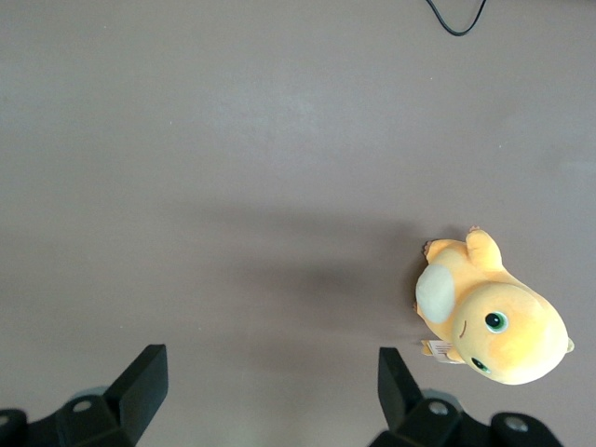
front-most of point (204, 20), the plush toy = plush toy
